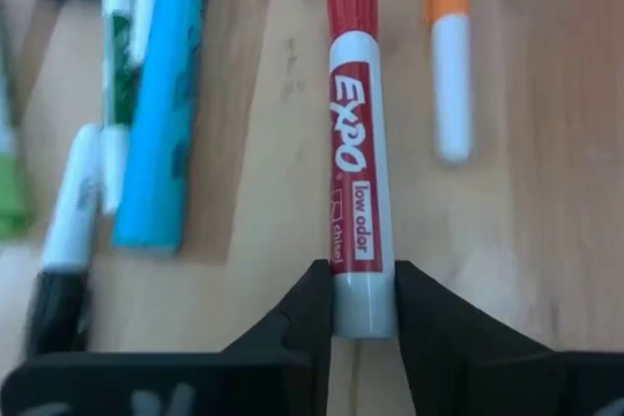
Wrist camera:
If only the left half of the picture were kept, would the orange marker at (x=455, y=46) be cropped out?
yes
If we cropped this photo down to only its left half, would the orange marker at (x=455, y=46) still be in it?
no
